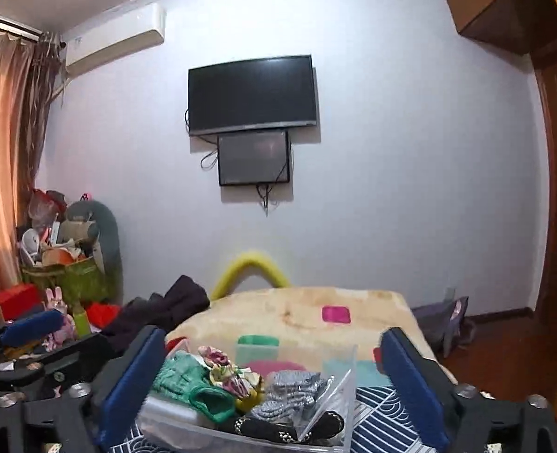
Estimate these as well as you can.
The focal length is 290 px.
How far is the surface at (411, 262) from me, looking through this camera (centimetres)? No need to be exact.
160
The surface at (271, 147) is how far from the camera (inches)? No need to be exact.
60
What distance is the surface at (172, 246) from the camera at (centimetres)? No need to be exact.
171
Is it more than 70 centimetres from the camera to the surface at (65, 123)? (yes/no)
yes
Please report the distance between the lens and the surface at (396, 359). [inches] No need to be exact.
4
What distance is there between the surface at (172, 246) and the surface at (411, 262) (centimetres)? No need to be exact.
147
